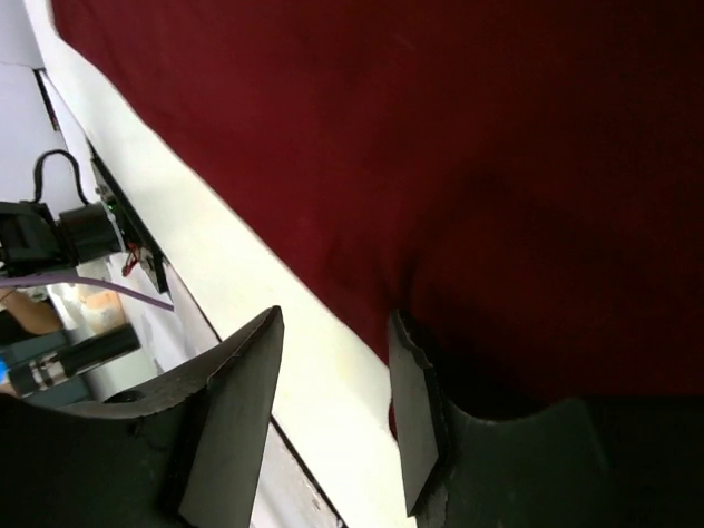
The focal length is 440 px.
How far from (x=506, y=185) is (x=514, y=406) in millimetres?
50

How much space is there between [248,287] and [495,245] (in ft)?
0.62

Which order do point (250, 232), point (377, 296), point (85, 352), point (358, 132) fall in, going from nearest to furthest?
point (358, 132) < point (377, 296) < point (250, 232) < point (85, 352)

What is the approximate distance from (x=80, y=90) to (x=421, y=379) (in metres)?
0.54

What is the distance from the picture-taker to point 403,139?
4.62 inches

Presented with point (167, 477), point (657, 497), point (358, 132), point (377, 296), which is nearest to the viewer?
point (657, 497)

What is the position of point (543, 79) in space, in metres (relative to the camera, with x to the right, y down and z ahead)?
(0.037, -0.035, 0.084)

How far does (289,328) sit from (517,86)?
0.18 m

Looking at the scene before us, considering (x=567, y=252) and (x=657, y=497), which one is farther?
(x=567, y=252)

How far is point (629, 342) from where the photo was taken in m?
0.09

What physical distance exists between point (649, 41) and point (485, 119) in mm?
33

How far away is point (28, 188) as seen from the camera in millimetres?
730

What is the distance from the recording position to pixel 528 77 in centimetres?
8.5

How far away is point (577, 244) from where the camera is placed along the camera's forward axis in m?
0.09

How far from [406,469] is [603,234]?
6.9cm

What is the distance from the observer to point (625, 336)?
0.283ft

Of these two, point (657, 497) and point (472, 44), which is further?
point (472, 44)

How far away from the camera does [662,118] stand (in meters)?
0.07

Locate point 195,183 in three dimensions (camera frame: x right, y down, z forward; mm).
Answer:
(-99, -51, 275)

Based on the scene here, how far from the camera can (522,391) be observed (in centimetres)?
11.8

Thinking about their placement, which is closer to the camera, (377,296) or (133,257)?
(377,296)

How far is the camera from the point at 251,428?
103 millimetres

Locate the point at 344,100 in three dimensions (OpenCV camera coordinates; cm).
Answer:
(-0.2, -4.8, 13.0)
